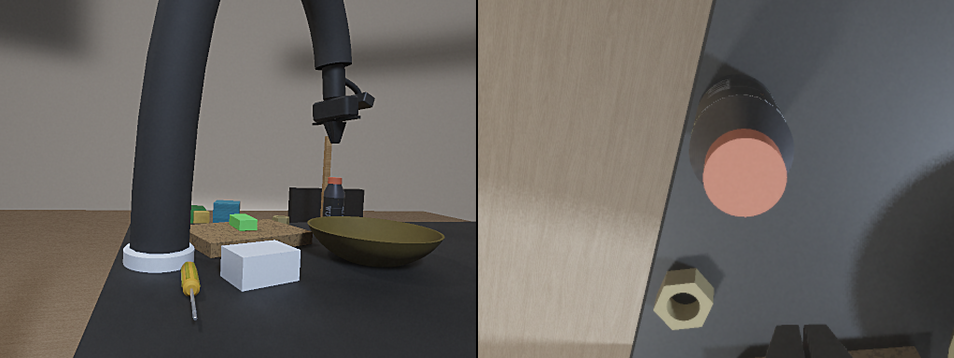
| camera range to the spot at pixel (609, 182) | 1.006 meters |
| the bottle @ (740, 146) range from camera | 0.165 meters |
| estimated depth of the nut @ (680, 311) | 0.304 meters |
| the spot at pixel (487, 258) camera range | 1.073 meters |
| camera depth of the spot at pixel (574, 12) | 0.888 meters |
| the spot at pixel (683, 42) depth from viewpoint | 0.903 meters |
